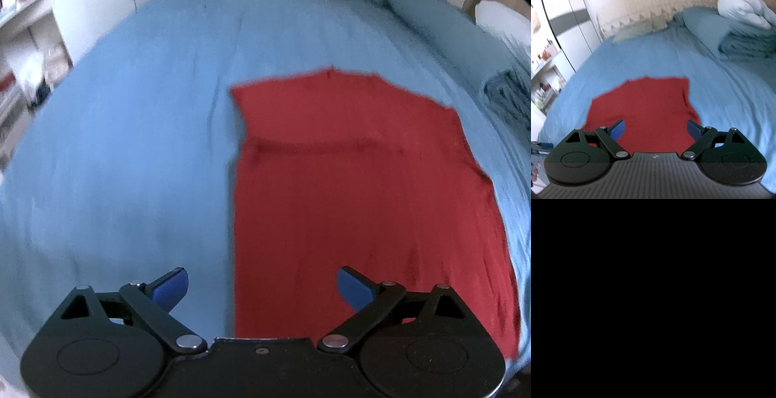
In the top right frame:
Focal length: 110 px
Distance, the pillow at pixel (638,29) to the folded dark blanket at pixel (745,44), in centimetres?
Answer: 108.5
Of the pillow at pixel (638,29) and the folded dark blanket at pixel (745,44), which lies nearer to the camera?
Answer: folded dark blanket
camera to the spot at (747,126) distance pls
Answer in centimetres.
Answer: 24.3
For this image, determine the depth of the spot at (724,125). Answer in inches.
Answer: 10.8
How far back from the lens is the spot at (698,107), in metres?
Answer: 0.346
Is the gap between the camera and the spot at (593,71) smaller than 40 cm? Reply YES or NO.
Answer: NO.
